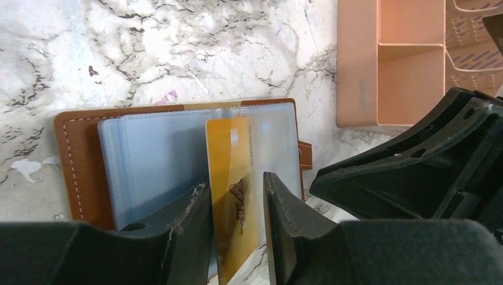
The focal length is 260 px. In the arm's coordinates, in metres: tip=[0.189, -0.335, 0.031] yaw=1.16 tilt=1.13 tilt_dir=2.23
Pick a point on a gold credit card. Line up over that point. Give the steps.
Gold credit card: pixel (228, 148)
Spot straight below the gripper: (241, 178)
Error right in the picture: about -0.015 m
Error up in the picture: about 0.016 m
Picture right, in the arm's axes = (cos(yaw), sin(yaw)) = (cos(1.16), sin(1.16)) = (0.399, 0.917)
Picture up, in the arm's axes = (-sin(yaw), cos(yaw)) = (-0.917, 0.399)
Move = error right * picture right + error up * picture up = -0.015 * (0.399, 0.917) + 0.016 * (-0.917, 0.399) = (-0.021, -0.007) m
Goal = tip + move = (0.189, -0.335) + (-0.021, -0.007) = (0.168, -0.342) m
Length of the move = sqrt((-0.021)^2 + (-0.007)^2) = 0.022 m
Lined up before the move (within 0.02 m)? 0.022 >= 0.02, so no
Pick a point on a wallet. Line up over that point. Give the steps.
Wallet: pixel (86, 166)
Spot straight below the gripper: (241, 178)
Error right in the picture: about -0.075 m
Error up in the picture: about 0.009 m
Picture right, in the arm's axes = (cos(yaw), sin(yaw)) = (cos(1.16), sin(1.16)) = (0.399, 0.917)
Picture up, in the arm's axes = (-sin(yaw), cos(yaw)) = (-0.917, 0.399)
Move = error right * picture right + error up * picture up = -0.075 * (0.399, 0.917) + 0.009 * (-0.917, 0.399) = (-0.038, -0.065) m
Goal = tip + move = (0.189, -0.335) + (-0.038, -0.065) = (0.151, -0.400) m
Length of the move = sqrt((-0.038)^2 + (-0.065)^2) = 0.075 m
Lined up before the move (within 0.02 m)? 0.075 >= 0.02, so no
